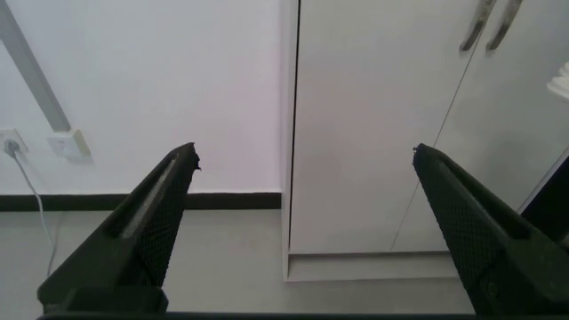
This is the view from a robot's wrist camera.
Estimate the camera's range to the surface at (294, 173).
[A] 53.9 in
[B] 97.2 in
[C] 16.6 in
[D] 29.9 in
C
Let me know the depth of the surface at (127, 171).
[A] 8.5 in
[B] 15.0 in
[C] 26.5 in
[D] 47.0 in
C
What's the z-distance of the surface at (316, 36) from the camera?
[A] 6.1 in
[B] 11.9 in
B
